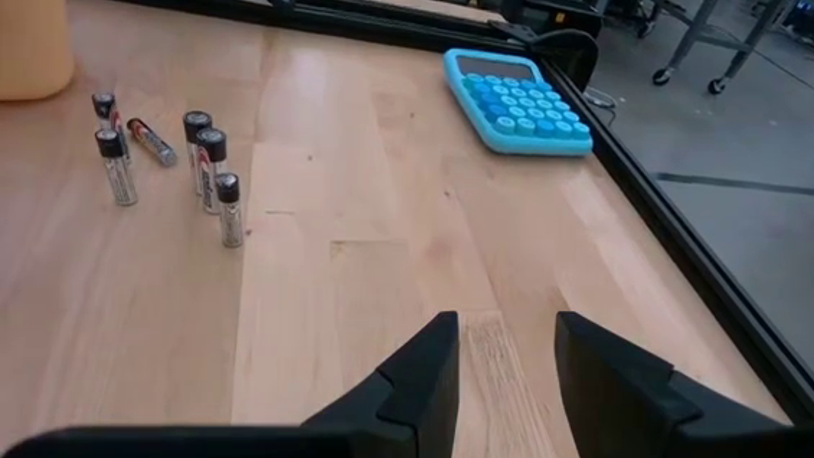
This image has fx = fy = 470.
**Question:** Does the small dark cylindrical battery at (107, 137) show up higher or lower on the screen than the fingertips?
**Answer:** higher

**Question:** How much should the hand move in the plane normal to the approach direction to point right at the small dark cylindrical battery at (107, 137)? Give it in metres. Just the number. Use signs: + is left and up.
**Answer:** [+0.187, +0.027]

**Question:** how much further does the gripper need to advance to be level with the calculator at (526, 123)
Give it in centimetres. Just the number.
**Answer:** 31.3

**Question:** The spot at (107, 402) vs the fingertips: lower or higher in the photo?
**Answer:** lower

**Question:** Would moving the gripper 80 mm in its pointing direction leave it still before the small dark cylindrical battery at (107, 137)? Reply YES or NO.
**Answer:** YES

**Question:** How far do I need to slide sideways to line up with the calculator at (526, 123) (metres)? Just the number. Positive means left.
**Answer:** -0.043

